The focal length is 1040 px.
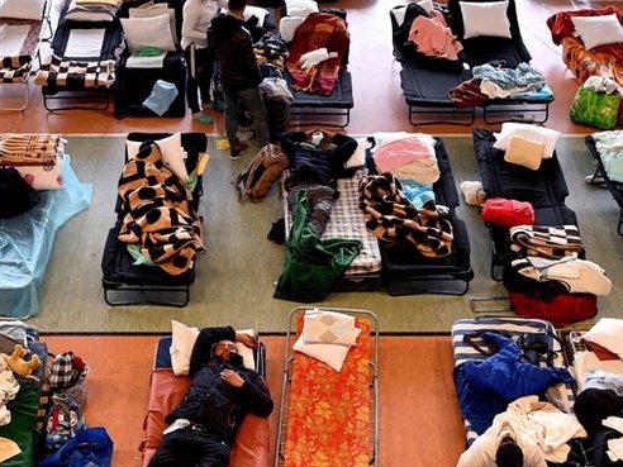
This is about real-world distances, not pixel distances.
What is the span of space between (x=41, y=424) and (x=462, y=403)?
317 cm

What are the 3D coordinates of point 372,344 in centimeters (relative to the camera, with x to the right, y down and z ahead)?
(51, 93, 868)

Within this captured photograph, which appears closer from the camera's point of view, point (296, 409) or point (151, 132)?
point (296, 409)

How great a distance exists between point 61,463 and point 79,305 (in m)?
1.81

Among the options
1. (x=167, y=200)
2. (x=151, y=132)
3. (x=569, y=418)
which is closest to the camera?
(x=569, y=418)

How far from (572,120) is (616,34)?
136cm

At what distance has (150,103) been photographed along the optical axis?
1133 cm

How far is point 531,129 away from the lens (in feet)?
33.5

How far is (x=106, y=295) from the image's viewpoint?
9.08m

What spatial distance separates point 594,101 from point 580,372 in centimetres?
414

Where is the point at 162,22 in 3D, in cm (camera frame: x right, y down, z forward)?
(-170, -241, 1175)

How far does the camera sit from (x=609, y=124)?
11299mm

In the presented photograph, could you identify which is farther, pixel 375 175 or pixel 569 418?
pixel 375 175

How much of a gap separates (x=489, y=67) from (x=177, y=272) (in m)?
4.63

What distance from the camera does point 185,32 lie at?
1121 cm

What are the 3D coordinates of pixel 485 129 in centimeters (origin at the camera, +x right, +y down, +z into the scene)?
(186, -111, 1117)

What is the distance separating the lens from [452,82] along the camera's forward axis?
1158cm

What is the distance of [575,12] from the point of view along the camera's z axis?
40.7 feet

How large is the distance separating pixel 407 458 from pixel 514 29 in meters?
6.29

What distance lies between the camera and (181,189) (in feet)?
31.4

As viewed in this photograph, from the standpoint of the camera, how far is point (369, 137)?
10341 mm

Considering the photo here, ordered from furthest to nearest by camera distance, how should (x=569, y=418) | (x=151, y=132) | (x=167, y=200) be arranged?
(x=151, y=132)
(x=167, y=200)
(x=569, y=418)
